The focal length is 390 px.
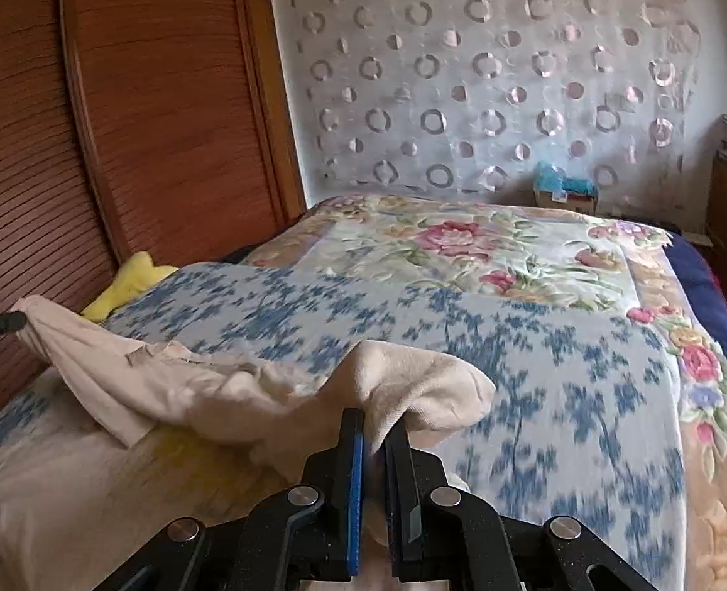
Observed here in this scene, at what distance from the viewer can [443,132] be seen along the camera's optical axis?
1.974m

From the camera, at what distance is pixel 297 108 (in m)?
2.235

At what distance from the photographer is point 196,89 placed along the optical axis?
1.060m

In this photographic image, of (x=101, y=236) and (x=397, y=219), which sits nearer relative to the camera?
(x=101, y=236)

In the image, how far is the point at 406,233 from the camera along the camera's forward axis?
1.263m

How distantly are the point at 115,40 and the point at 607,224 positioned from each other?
5.455 feet

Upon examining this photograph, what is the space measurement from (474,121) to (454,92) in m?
0.186

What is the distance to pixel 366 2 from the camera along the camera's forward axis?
68.40 inches

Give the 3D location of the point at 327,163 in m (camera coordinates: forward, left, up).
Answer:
(2.356, 0.223, 0.820)

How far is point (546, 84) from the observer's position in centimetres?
161.8

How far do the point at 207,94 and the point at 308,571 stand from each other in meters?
1.356

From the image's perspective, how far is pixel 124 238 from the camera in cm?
92.4

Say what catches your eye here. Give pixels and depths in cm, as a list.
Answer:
- wooden wardrobe [92, 115]: 75.9 cm
- blue-flowered bedspread [563, 385]: 26.4 cm

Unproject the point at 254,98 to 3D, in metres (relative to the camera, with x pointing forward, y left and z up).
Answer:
(1.297, 0.401, 0.736)

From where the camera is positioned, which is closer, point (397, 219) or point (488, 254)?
point (488, 254)

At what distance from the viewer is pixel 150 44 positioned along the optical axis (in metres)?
0.852

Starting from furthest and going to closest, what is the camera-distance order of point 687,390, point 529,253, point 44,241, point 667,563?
point 529,253
point 44,241
point 687,390
point 667,563

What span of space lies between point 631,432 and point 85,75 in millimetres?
1217
